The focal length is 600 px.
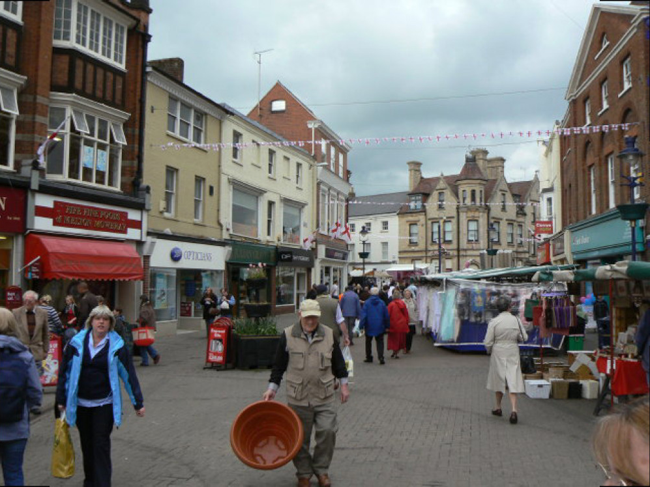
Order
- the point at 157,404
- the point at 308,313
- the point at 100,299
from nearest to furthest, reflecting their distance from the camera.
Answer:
the point at 308,313, the point at 157,404, the point at 100,299

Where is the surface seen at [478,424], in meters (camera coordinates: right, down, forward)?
(2.11, 2.49, 8.20)

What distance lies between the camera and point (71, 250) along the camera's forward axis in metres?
16.2

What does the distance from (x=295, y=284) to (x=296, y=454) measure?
93.1 ft

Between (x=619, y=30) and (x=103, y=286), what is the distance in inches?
764

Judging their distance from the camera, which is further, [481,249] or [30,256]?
[481,249]

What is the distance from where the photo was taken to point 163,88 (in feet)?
70.2

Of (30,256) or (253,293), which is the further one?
(253,293)

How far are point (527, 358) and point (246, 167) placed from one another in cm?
1841

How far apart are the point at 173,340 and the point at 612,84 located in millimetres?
17807

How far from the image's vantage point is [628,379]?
8143mm

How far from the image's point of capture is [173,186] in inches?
883

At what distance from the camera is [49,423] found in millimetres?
8420

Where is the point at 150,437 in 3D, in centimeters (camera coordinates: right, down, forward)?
(-220, 245, 750)

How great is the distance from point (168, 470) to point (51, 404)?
4586 millimetres

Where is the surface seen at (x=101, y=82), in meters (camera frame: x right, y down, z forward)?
(-6.77, -4.88, 18.04)

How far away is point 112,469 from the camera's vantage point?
20.2 ft

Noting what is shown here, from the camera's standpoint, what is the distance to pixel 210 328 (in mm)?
13139

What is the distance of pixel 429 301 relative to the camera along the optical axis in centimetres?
2022

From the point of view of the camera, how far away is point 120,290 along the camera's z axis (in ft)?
63.3

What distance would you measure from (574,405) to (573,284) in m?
3.97

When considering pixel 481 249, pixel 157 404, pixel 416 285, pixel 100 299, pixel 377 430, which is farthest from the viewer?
pixel 481 249

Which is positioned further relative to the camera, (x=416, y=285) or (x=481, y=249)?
(x=481, y=249)
